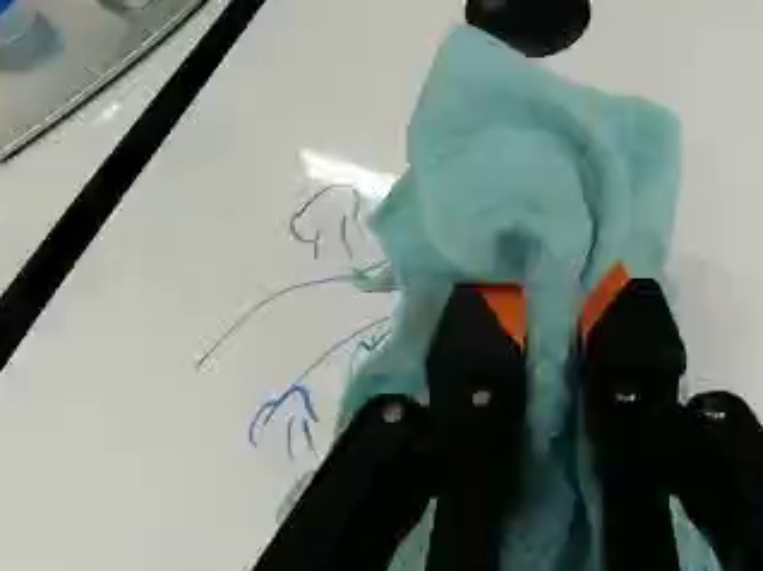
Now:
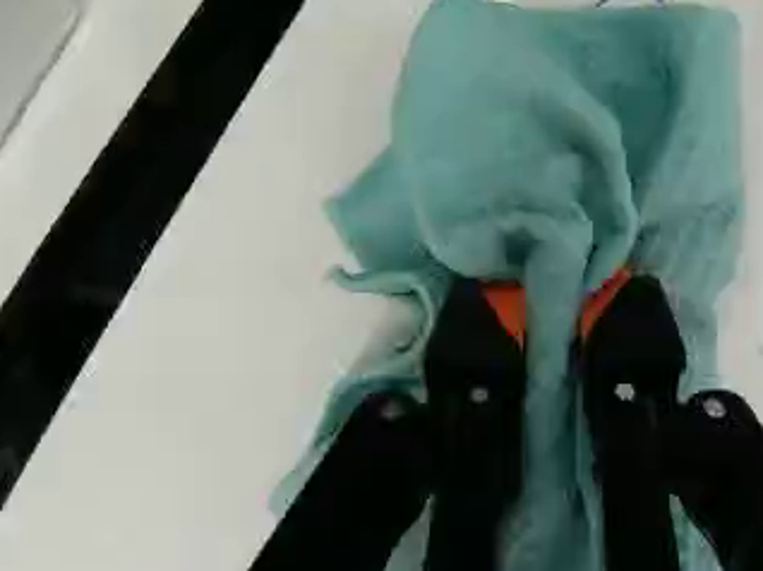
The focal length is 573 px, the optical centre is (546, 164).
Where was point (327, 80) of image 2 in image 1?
[112, 281]
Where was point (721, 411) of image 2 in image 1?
on the gripper
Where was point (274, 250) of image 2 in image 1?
[58, 415]
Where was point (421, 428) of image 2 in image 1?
on the gripper
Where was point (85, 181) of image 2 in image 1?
out of view
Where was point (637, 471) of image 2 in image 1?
on the gripper
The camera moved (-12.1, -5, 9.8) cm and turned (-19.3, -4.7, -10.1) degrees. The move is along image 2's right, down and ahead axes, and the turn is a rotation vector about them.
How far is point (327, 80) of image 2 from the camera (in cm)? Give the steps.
Same point in image 1: (112, 281)
Lens distortion: small
Without the rotation = (112, 281) rotated by (19.3, 4.7, 10.1) degrees = (182, 15)
Disparity in x = 182 - 327 = -145 px
Pixels from centre = 182 - 546 = -364 px
Depth = (focal length · move right - pixels from centre · move ahead) / disparity = (573 · (-12.1) - (-364) · 9.8) / (-145) = (-6933.3 - (-3567.2)) / (-145) = -3366.1 / (-145) = 23.2 cm
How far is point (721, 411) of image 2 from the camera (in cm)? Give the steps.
Same point in image 1: it moves with the camera, so can't triangulate
Estimated depth ≈ 12.2 cm
